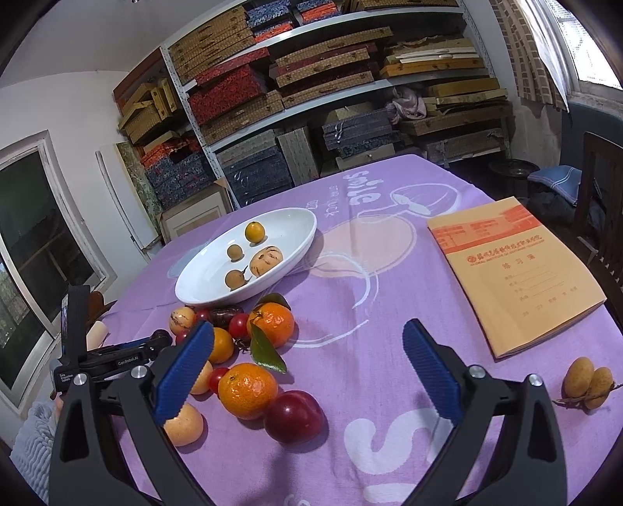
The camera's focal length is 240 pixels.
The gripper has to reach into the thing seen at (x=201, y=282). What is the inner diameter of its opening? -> 24.5 cm.
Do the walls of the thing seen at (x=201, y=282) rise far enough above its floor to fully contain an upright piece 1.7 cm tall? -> Yep.
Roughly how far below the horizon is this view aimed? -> 29 degrees.
